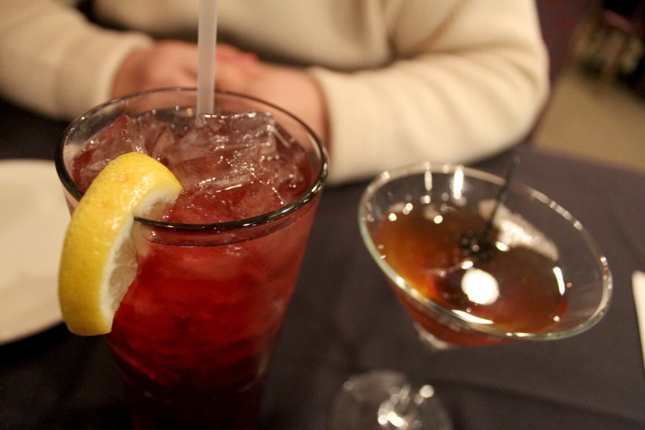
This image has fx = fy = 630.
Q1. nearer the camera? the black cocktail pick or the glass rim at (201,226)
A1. The glass rim.

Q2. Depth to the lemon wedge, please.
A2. 0.183 metres.

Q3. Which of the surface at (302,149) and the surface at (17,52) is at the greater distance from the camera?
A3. The surface at (17,52).

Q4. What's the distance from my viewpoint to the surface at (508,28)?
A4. 0.450 metres.

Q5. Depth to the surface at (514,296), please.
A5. 0.280 metres.

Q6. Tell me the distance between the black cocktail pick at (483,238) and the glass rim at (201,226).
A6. 0.165 metres.

